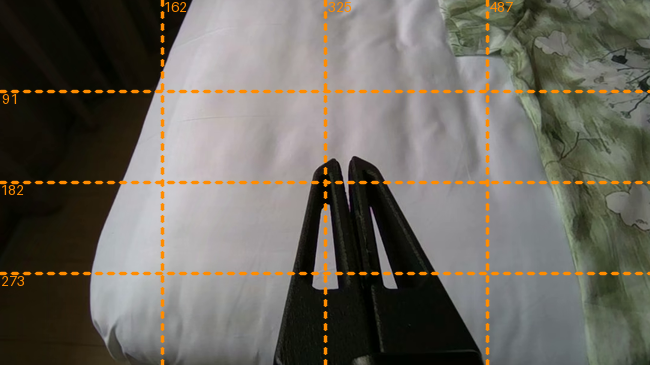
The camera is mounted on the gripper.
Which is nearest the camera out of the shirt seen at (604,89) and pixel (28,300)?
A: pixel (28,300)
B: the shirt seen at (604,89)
B
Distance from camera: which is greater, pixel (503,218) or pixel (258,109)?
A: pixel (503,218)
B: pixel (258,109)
B
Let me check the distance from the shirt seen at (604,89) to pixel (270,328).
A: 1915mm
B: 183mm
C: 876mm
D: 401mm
D
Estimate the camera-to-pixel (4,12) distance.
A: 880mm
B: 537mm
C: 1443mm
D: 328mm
A
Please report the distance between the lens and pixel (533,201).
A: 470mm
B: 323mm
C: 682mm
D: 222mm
B
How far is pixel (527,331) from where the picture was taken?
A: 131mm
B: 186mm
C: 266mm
C
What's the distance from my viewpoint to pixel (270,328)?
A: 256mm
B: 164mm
A
